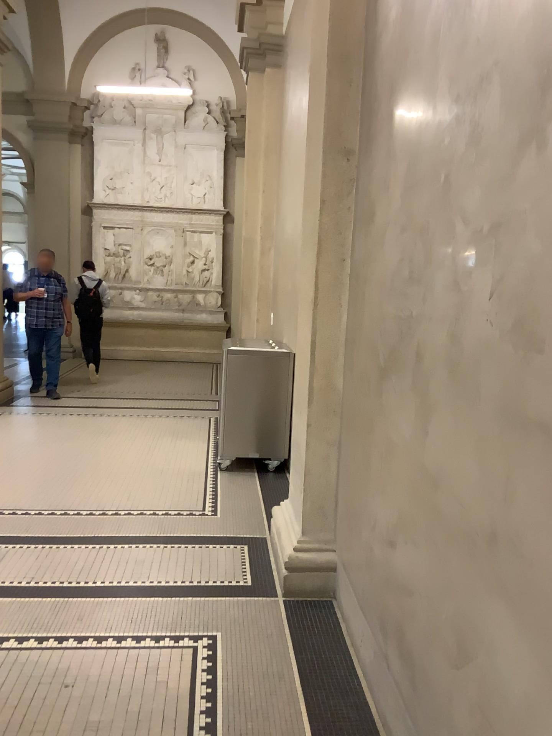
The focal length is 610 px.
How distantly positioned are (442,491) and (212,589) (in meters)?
1.75

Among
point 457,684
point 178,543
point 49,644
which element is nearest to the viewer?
point 457,684

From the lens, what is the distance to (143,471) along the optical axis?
15.4ft

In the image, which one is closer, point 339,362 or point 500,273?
point 500,273

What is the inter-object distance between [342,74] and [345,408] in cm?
157

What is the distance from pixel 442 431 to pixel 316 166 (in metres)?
1.66

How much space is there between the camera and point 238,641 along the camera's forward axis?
8.59 feet

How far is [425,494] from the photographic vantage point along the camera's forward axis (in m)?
1.83

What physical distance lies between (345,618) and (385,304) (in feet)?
4.75

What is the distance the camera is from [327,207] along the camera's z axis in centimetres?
289

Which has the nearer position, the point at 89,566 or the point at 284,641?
the point at 284,641

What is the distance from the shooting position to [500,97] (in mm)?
1409

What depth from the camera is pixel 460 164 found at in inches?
64.6

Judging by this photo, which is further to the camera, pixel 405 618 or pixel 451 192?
pixel 405 618

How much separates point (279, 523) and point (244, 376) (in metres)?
1.68

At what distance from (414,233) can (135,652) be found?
1.97 meters

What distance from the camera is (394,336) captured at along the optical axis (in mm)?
2205

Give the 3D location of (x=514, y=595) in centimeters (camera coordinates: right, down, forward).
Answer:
(49, 47, 127)

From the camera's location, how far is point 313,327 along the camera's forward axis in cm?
300

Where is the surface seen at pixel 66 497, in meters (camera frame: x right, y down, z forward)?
(-1.42, 0.89, 4.14)

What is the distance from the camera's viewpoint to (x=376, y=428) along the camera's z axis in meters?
2.38

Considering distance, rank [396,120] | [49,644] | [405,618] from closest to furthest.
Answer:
[405,618] < [396,120] < [49,644]

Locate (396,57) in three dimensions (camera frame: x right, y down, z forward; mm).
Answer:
(440, -1134, 2256)
